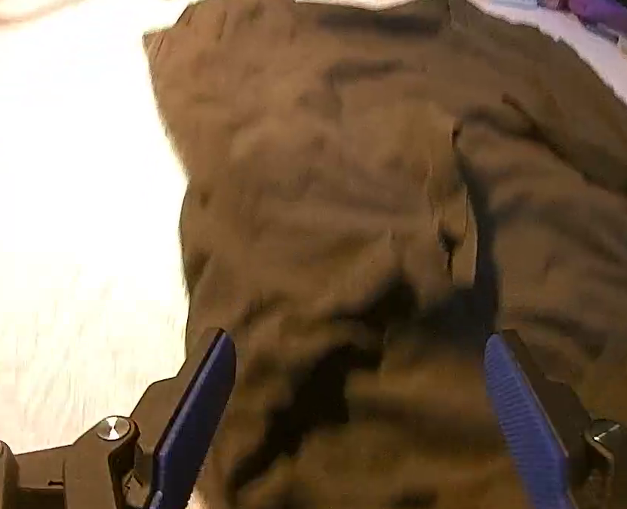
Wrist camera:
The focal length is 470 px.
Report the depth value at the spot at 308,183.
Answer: roughly 8.6 inches
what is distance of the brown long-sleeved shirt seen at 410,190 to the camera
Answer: roughly 9.1 inches
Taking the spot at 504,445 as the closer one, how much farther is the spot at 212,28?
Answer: roughly 4.5 inches
